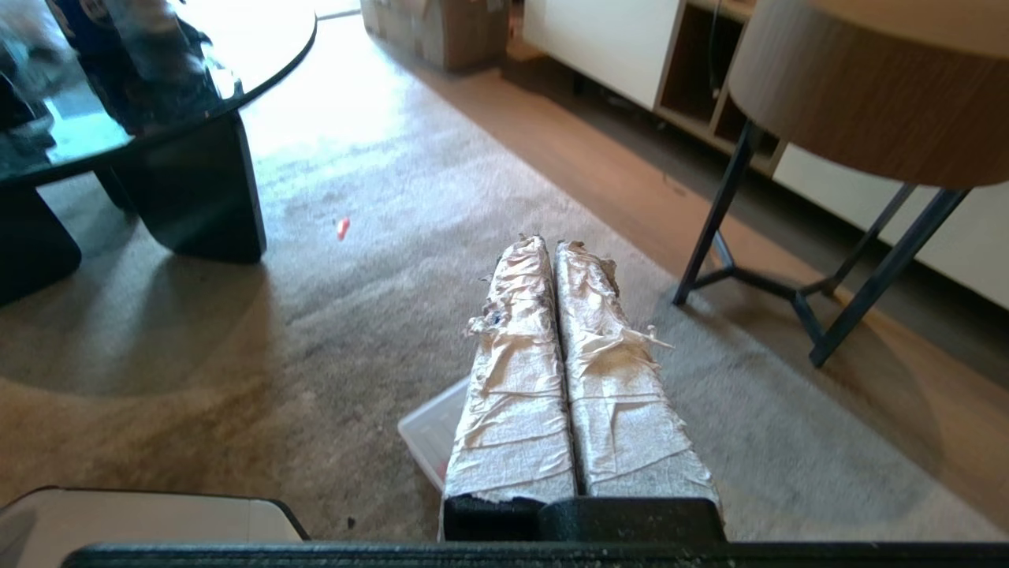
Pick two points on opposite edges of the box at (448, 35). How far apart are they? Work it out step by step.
Real span ≈ 51.5 cm
Endpoints: (373, 35), (508, 35)
Span in the image = 508 - 373 = 135 px
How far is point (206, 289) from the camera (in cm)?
101.0
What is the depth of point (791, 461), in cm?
82.4
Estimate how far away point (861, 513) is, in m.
0.78
